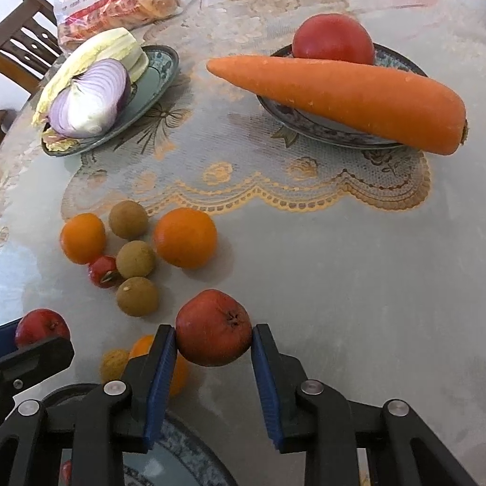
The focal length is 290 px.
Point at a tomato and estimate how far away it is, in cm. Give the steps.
Location: (102, 270)
Edge pixels: (98, 257), (109, 288)
Size in pixels = √((109 − 98)² + (288 − 257)²) = 33 px
Real size ≈ 2.1 cm
Distance from the camera = focal length × real size / size in pixels = 290 × 2.1 / 33 = 18.5 cm
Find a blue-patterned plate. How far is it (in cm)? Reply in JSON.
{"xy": [321, 129], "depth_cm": 17.7}
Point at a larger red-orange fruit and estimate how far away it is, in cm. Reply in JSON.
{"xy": [326, 35], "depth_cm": 15.1}
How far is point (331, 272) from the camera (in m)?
0.15
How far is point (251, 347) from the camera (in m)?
0.12
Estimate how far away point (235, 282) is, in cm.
16.7
